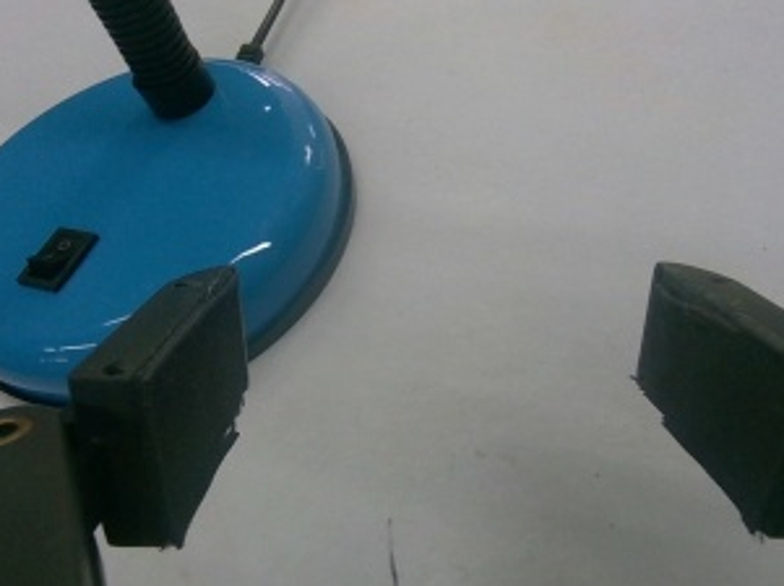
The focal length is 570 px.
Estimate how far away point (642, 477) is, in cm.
13.1
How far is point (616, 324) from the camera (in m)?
0.154
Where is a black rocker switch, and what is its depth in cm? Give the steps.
Location: (53, 264)
Edges: (34, 287), (76, 230)
Span in the image = sqrt((76 - 34)**2 + (287 - 230)**2) = 71 px
Actual span ~ 2.0 cm
Distance = focal length * actual span / span in the image = 570 * 2.0 / 71 = 16.1 cm
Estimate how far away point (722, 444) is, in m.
0.082
